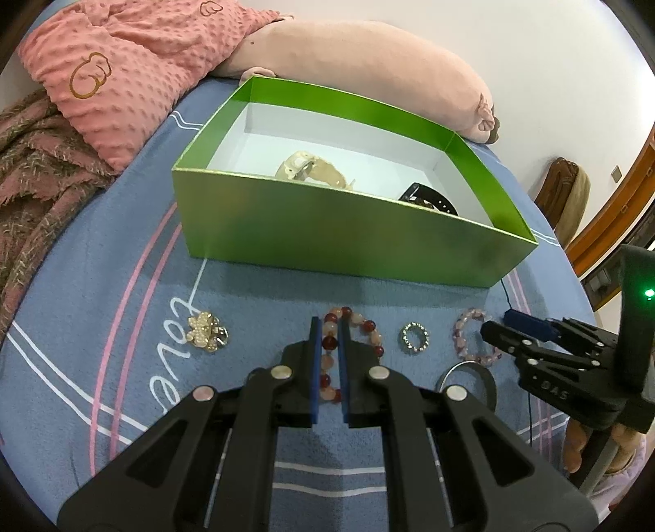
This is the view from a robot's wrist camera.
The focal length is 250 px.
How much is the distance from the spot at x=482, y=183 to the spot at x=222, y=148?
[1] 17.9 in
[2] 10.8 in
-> 2
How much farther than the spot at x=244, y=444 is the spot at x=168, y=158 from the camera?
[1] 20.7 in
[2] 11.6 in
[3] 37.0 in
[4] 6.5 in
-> 4
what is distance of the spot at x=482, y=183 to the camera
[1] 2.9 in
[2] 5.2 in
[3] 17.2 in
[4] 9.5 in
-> 4
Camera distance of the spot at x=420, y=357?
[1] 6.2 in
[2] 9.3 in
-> 1
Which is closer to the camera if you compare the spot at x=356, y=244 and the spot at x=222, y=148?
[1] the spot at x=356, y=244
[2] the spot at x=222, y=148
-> 1
